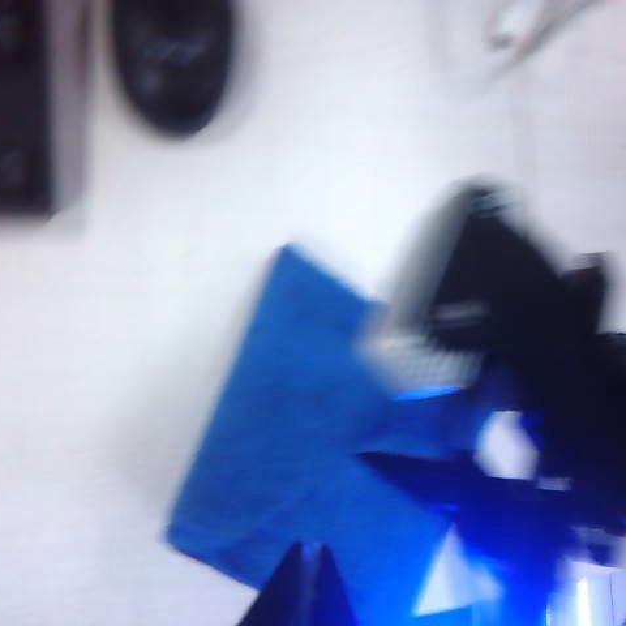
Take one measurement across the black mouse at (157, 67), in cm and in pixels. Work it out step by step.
True span ≈ 5.2 cm
Edge pixels: (119, 67), (230, 67)
Span in the image = 230 - 119 = 111 px
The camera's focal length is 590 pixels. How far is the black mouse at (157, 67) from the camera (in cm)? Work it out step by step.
Depth = focal length · true span / span in the image = 590 · 5.2 / 111 = 27.6 cm
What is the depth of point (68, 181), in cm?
28.6
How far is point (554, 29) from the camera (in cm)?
43.2
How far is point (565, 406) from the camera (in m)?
0.200
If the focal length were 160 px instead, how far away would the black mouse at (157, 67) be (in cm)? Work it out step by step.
Depth = focal length · true span / span in the image = 160 · 5.2 / 111 = 7.5 cm
